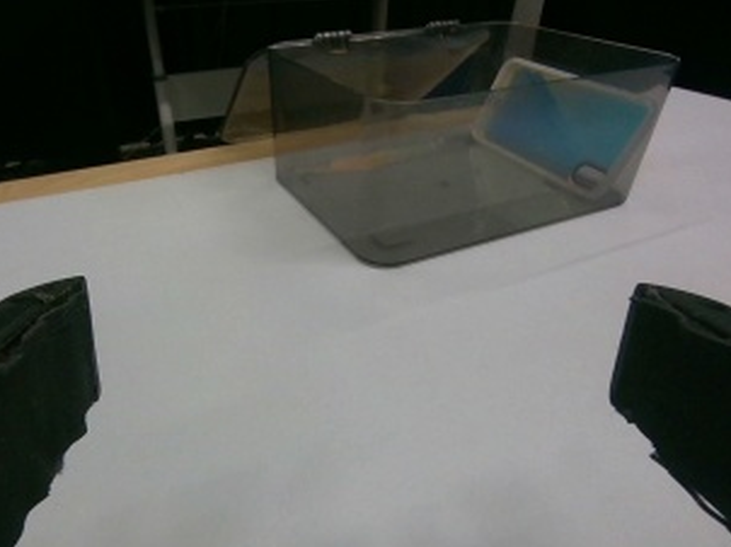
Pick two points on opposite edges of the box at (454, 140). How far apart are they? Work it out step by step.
Actual size: about 25.8 cm
Edges: (277, 156), (655, 122)
Size in pixels = sqrt((655 - 277)^2 + (156 - 122)^2) = 380 px
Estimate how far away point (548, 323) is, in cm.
27.3
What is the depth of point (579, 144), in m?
0.326
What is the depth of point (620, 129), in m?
0.336
